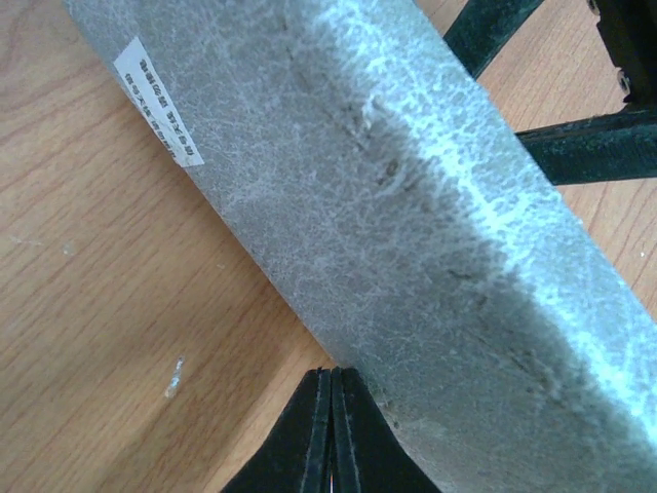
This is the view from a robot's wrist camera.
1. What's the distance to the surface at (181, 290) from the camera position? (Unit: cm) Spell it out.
Eleven centimetres.
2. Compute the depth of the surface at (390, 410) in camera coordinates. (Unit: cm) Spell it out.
Nine centimetres.
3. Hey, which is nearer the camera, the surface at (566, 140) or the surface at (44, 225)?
The surface at (566, 140).
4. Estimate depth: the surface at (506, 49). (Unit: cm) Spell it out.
Seventeen centimetres.
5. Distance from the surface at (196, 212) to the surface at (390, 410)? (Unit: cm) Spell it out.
Eight centimetres.
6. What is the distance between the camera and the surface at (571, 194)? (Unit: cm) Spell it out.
Sixteen centimetres.
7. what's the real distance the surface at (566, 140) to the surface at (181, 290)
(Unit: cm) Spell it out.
Ten centimetres.
